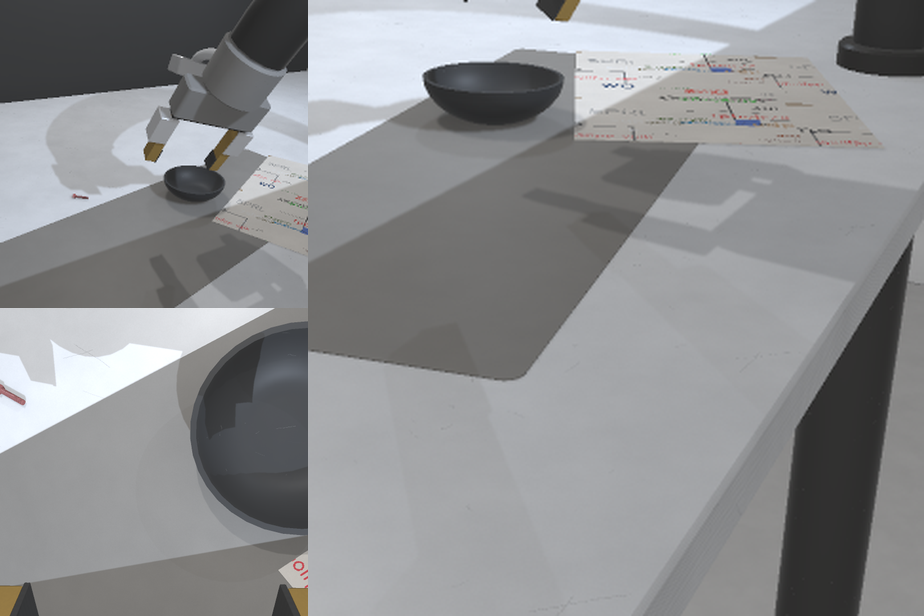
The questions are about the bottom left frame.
Query: move needed by the fingertips to reach the bolt, gripper frame
Result: 10.4 cm to the left, 3.0 cm up, 14.4 cm forward.
Query: How far ahead of the fingertips, along the gripper's axis, is the bowl?
Result: 9.2 cm.
Query: Tell me if the bowl is further right than the fingers.
Result: Yes.
Query: In the image seen by the wrist camera, must the arm shift upward or downward to aim at the bowl?
Result: Up.
